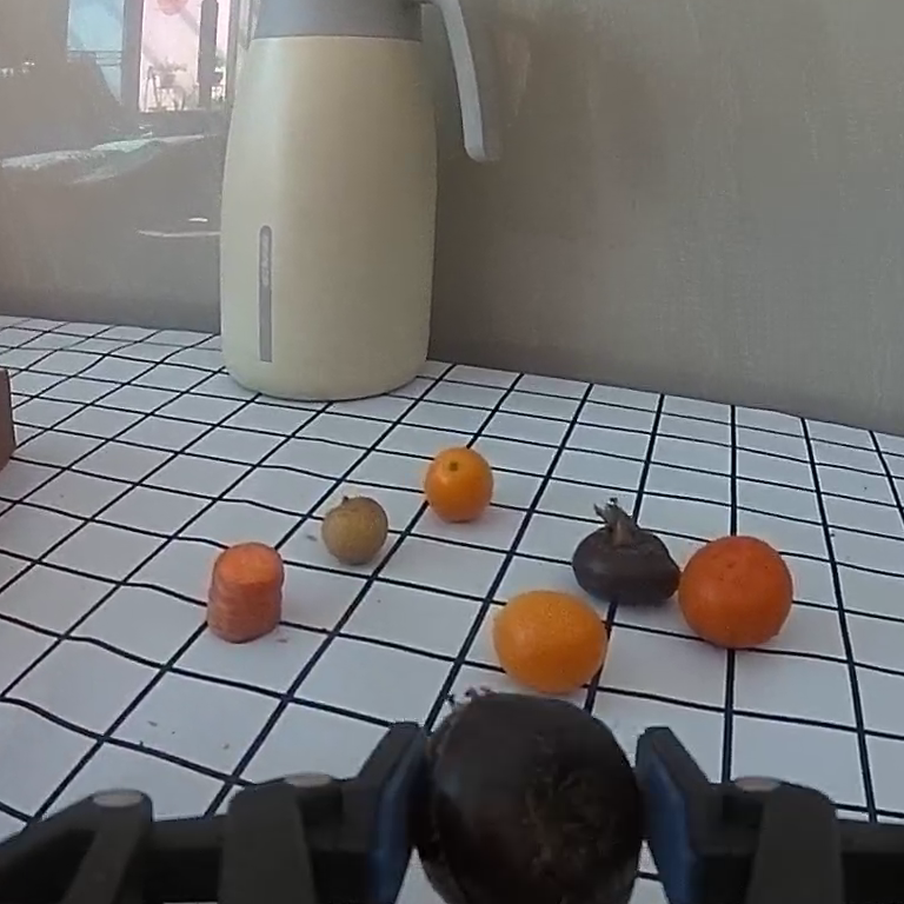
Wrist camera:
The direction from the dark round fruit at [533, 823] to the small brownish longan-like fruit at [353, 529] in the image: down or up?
Up.
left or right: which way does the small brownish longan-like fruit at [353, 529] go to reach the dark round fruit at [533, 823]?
Right.
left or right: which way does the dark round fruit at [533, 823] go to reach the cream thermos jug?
Left.
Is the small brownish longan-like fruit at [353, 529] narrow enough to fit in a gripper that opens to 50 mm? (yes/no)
Yes.
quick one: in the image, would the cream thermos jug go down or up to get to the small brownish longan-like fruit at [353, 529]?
Down.
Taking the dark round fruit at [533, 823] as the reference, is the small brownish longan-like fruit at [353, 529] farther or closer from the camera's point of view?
Farther.
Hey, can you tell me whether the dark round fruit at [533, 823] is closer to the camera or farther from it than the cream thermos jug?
Closer.
